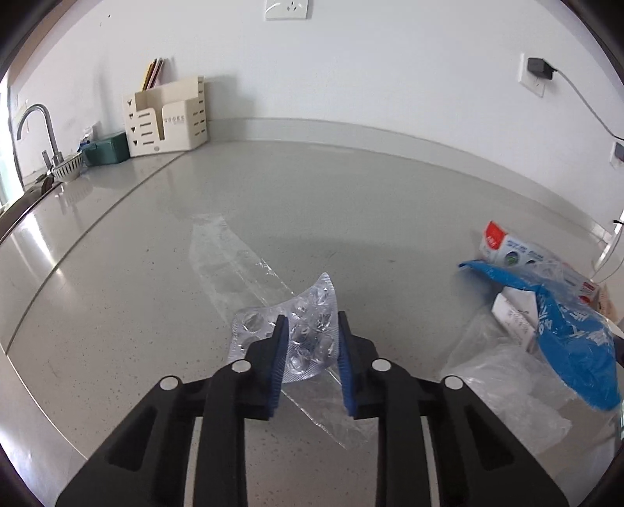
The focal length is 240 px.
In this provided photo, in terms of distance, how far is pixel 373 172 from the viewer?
0.387 metres

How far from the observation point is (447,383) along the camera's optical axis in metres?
0.063

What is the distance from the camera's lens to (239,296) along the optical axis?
7.09 inches

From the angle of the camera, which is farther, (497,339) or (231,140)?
(231,140)

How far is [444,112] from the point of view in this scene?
404 mm

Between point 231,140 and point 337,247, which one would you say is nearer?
point 337,247

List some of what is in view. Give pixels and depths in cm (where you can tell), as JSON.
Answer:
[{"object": "empty blister pack", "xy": [308, 323], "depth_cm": 14.3}, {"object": "clear plastic strip", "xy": [234, 261]}]

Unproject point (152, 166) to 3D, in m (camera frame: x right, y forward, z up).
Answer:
(-0.332, 0.393, 0.193)

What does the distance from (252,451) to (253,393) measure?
2.94 inches

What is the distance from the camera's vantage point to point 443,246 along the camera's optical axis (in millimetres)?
248

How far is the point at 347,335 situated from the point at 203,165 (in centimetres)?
40.6

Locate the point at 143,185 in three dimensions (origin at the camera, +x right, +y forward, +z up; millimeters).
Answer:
(-294, 330, 130)

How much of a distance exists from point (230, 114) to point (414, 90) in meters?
0.419

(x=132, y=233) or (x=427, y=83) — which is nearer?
(x=132, y=233)

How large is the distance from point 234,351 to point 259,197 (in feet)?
0.673

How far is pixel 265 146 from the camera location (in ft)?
1.522

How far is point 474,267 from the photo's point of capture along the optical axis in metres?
0.203

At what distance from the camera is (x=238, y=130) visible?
487 millimetres
